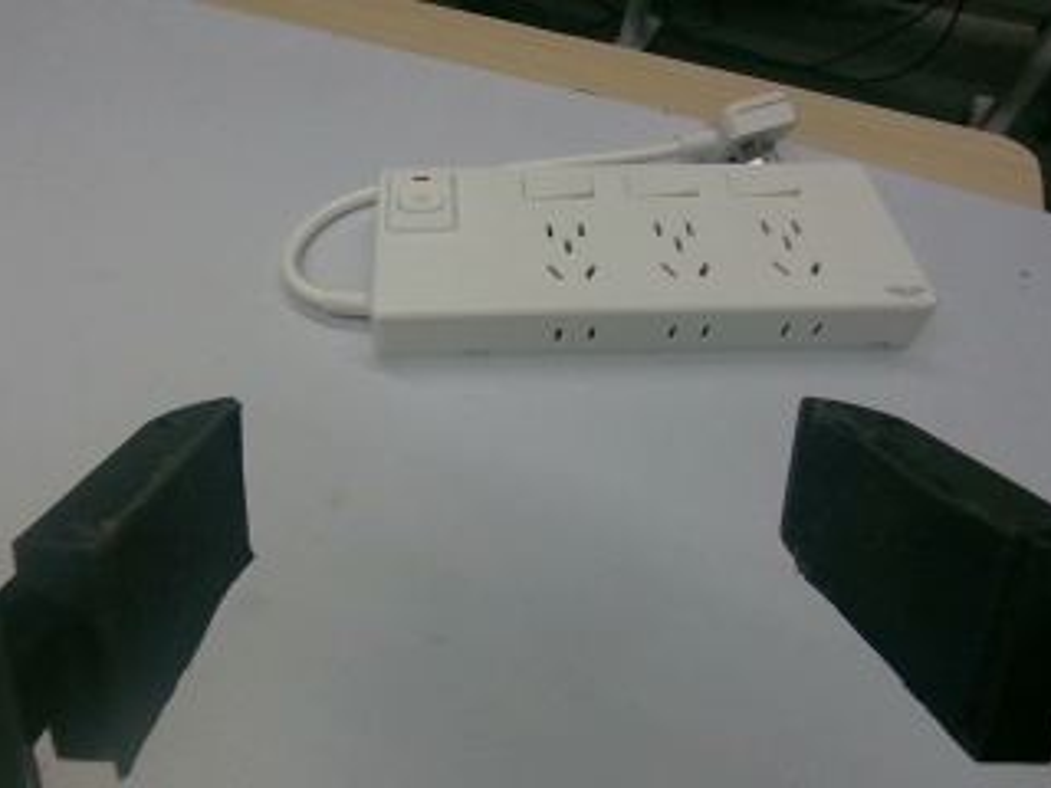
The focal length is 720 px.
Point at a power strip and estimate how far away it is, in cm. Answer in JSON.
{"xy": [655, 257], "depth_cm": 27.6}
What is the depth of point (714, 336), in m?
0.273
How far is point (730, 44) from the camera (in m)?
1.554
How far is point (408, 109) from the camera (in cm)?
38.0
